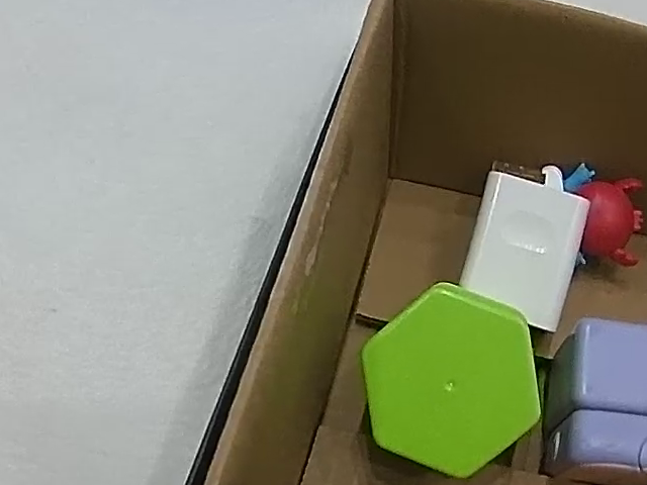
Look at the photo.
Input: If the picture were rotated 270 degrees clockwise, would the green hexagon appear above or below the red toy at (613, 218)?
Output: below
Input: Suppose the picture is reflected across a vertical line. Would the green hexagon then sit to the right or left of the red toy?
Output: right
Input: Is the cardboard box at (461, 77) neither left of the centre nor in the exact middle of the photo?
Output: yes
